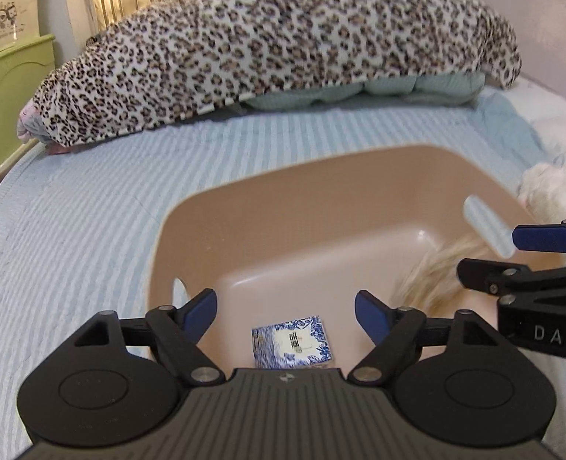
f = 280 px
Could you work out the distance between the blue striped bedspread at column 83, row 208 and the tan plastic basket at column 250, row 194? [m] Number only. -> 0.374
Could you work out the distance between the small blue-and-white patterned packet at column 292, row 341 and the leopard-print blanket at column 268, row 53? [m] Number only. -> 0.546
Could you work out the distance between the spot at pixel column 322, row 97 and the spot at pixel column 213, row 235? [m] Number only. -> 0.499
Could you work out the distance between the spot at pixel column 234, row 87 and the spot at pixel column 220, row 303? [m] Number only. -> 0.482
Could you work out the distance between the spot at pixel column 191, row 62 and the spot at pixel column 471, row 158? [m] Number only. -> 0.609
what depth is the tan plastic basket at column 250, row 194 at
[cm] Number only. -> 24.8
